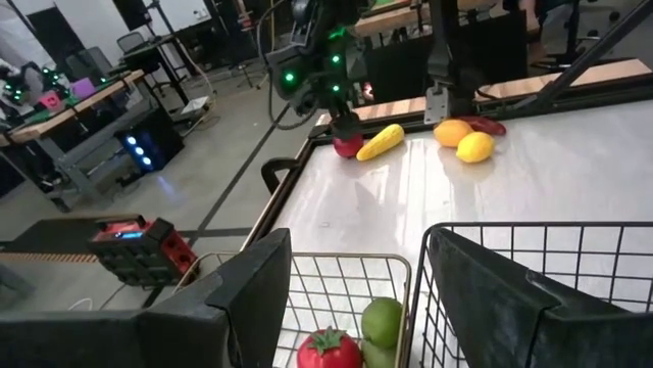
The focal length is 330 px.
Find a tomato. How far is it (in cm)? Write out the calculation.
Position in the image: (330, 351)
Edges: (300, 347), (357, 347)
Span in pixels = 357 - 300 = 57 px
Real span: about 6.2 cm
Distance from the camera = focal length * real span / span in pixels = 330 * 6.2 / 57 = 35.9 cm
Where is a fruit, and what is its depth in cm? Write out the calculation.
Position in the image: (474, 146)
Edges: (474, 132), (474, 162)
Span in pixels = 162 - 132 = 30 px
Real span: about 5.3 cm
Distance from the camera = focal length * real span / span in pixels = 330 * 5.3 / 30 = 58.3 cm
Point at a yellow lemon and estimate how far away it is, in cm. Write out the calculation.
Position in the image: (452, 129)
Edges: (440, 142), (463, 120)
Span in pixels = sqrt((463 - 440)^2 + (142 - 120)^2) = 32 px
Real span: about 5.9 cm
Distance from the camera = focal length * real span / span in pixels = 330 * 5.9 / 32 = 60.8 cm
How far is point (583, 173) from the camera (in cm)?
51.2
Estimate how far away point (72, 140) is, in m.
3.084
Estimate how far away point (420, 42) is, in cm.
177.5
